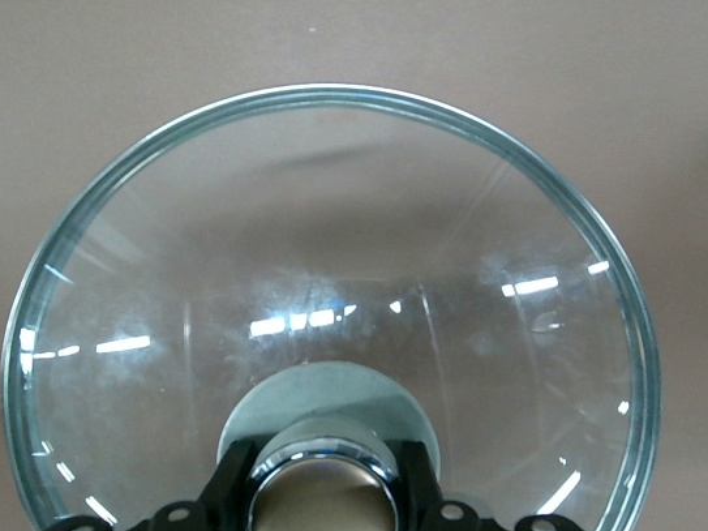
which of the surface at 413,187 and the surface at 111,425 does the camera see from farther away
That's the surface at 413,187.
Compute the depth of the surface at 560,522 in camera coordinates.
It's about 10.5 cm away.
How far away from the viewer does the surface at 631,193 sit?
32.1 cm or so.
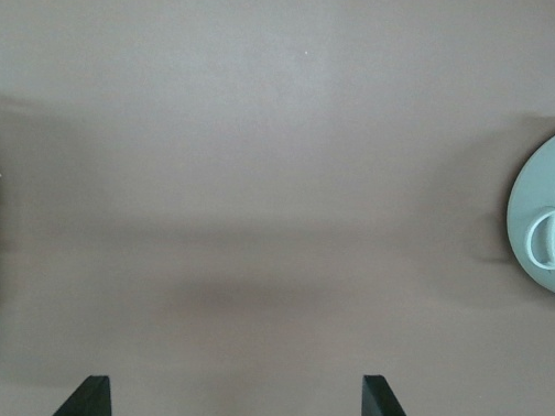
Compute the depth of the surface at 385,359 in camera coordinates.
It's about 63.6 cm away.
How far away from the viewer does the surface at 77,127 sit?
56.3 cm or so.
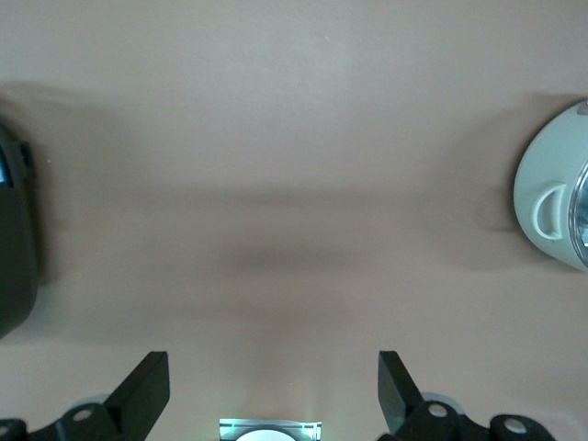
Compute the depth of the surface at 515,254 in camera coordinates.
It's about 57.4 cm away.
How far away from the viewer does the surface at 381,346 sit?
62.1 cm or so.
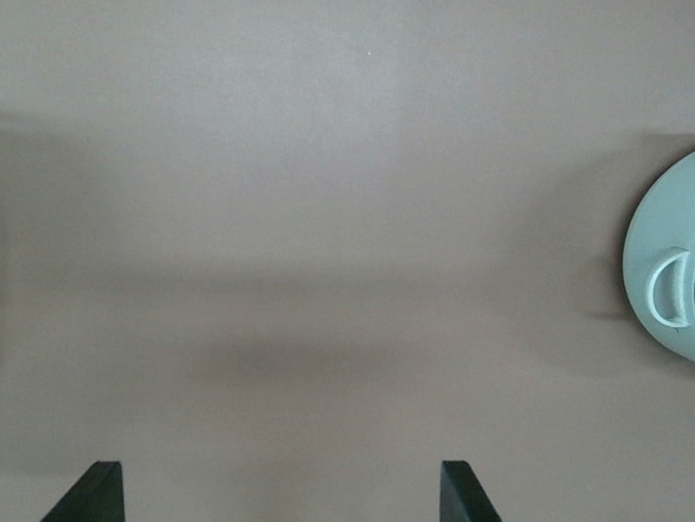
Compute the depth of the surface at 93,20 in camera coordinates.
It's about 53.3 cm away.
How far away from the viewer does the surface at 474,351 sit?
62.5 cm or so.
